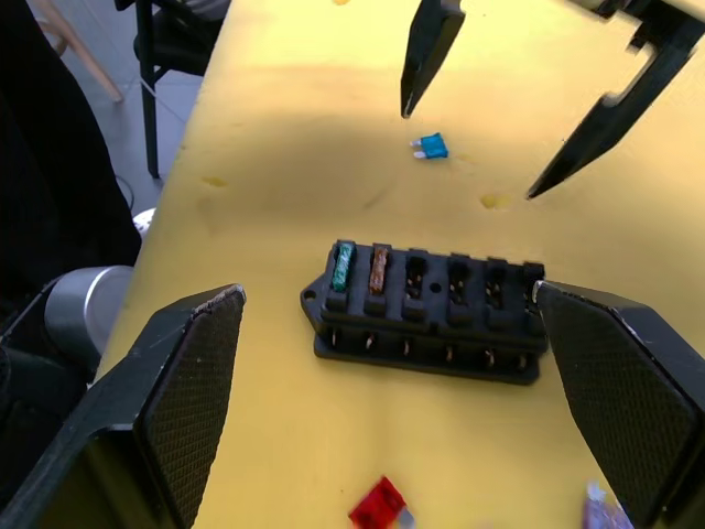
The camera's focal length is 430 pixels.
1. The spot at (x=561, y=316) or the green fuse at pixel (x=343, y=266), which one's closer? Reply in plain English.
Of the green fuse at pixel (x=343, y=266) and the spot at (x=561, y=316), the camera is closer to the spot at (x=561, y=316).
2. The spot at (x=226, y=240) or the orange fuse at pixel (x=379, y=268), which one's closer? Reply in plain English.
Of the orange fuse at pixel (x=379, y=268) and the spot at (x=226, y=240), the camera is closer to the orange fuse at pixel (x=379, y=268).
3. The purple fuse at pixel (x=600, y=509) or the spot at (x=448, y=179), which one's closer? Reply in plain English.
Of the spot at (x=448, y=179) and the purple fuse at pixel (x=600, y=509), the camera is closer to the purple fuse at pixel (x=600, y=509).
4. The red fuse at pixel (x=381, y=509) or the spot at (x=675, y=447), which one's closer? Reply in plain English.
Of the spot at (x=675, y=447) and the red fuse at pixel (x=381, y=509), the camera is closer to the spot at (x=675, y=447).
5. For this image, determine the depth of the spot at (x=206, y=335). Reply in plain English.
Seen from the camera, the spot at (x=206, y=335) lies at a depth of 7.6 cm.
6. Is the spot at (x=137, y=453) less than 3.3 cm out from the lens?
No.
